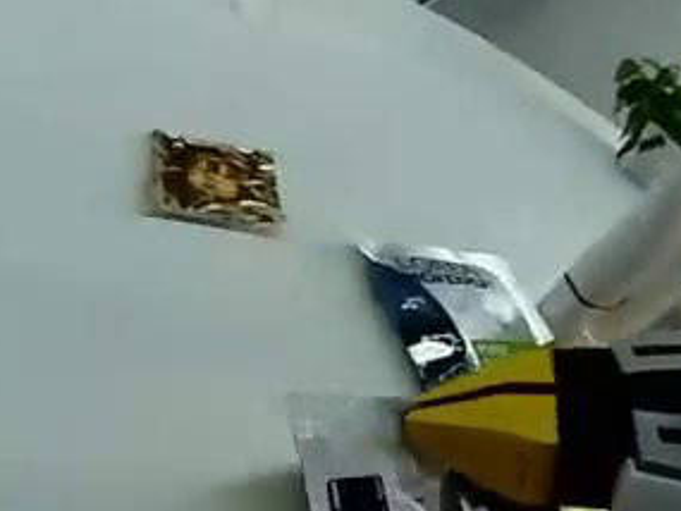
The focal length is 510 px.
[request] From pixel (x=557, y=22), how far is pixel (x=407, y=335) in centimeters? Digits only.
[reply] 315.5
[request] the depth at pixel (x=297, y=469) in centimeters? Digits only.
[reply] 14.7
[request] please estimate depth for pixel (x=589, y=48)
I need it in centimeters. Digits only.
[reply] 251.7
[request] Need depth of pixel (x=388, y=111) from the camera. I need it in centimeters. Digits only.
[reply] 41.0
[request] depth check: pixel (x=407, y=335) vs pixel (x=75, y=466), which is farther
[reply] pixel (x=407, y=335)
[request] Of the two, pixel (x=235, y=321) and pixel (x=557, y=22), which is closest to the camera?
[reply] pixel (x=235, y=321)
